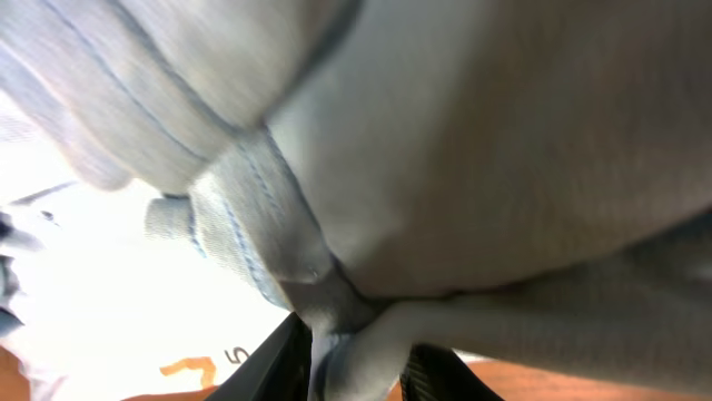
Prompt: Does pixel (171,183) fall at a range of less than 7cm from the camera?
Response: No

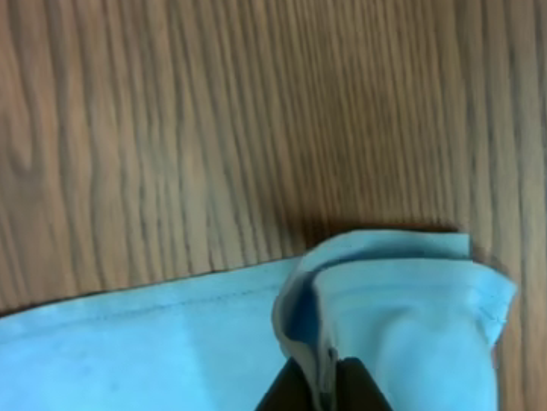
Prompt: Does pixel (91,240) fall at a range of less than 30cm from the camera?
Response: Yes

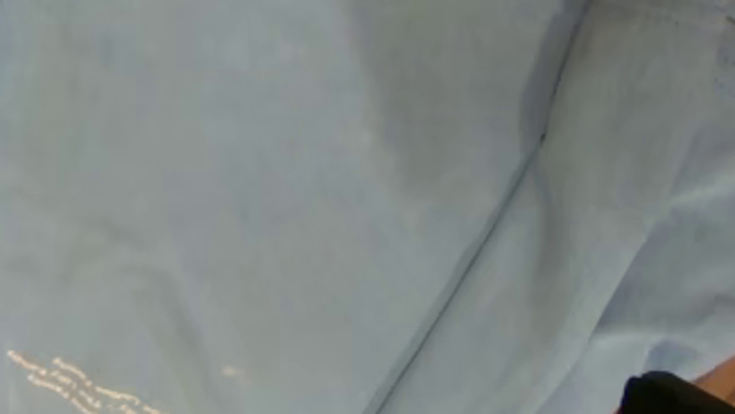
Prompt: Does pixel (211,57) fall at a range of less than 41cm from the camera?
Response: Yes

